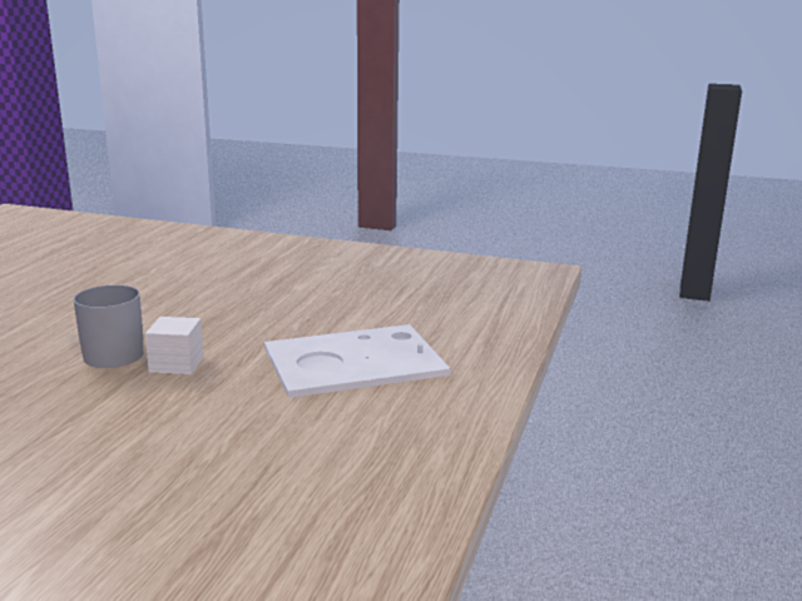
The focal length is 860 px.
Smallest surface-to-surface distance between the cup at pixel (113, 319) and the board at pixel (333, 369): 133 mm
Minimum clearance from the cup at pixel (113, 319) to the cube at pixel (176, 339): 20 mm
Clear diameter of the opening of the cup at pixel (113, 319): 66 mm
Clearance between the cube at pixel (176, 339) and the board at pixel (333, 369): 69 mm
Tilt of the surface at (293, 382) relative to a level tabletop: 1 degree
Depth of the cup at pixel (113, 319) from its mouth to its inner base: 64 mm
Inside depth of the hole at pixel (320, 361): 5 mm
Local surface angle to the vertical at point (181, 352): 0 degrees
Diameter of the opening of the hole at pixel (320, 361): 51 mm
